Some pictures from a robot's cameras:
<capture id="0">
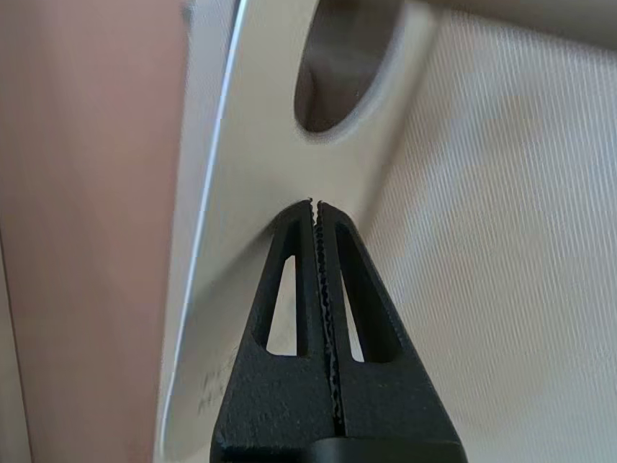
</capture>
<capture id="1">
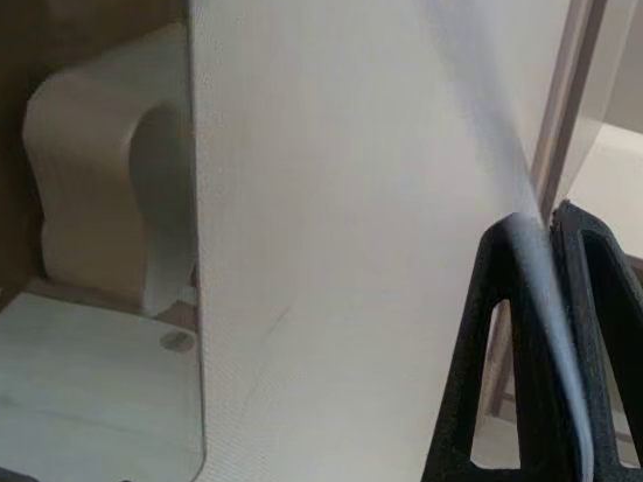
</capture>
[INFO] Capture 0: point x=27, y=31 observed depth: 361 millimetres.
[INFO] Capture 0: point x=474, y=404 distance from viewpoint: 197 millimetres.
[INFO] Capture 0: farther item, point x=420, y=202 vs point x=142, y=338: Point x=142, y=338.
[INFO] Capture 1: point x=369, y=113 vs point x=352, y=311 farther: Point x=352, y=311.
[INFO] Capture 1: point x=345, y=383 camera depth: 461 millimetres.
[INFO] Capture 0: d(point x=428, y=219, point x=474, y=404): 81 millimetres.
